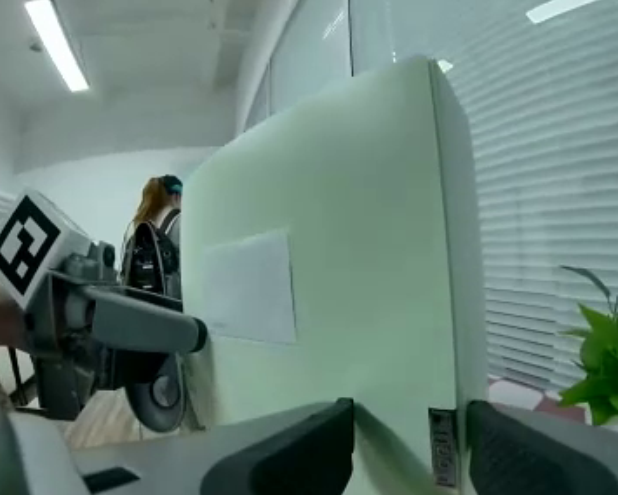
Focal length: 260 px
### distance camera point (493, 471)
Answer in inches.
2.4 inches

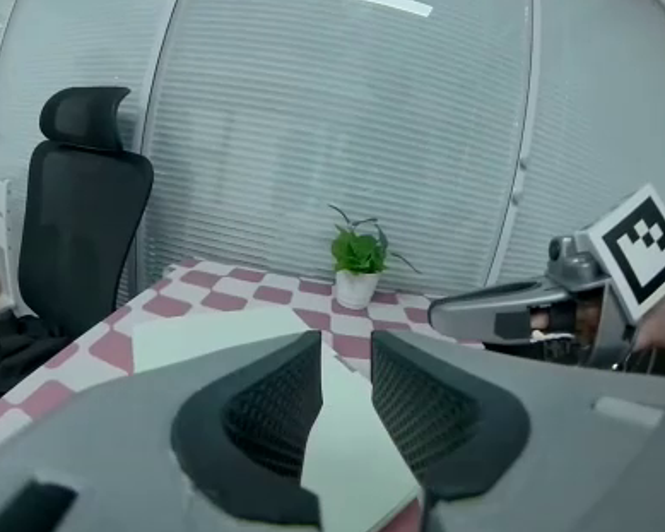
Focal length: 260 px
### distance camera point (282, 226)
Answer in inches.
27.2 inches

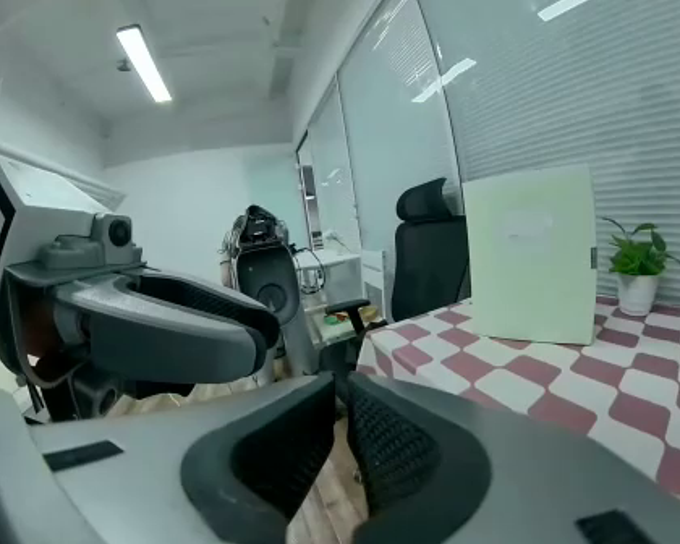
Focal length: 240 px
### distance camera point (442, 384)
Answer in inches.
14.1 inches

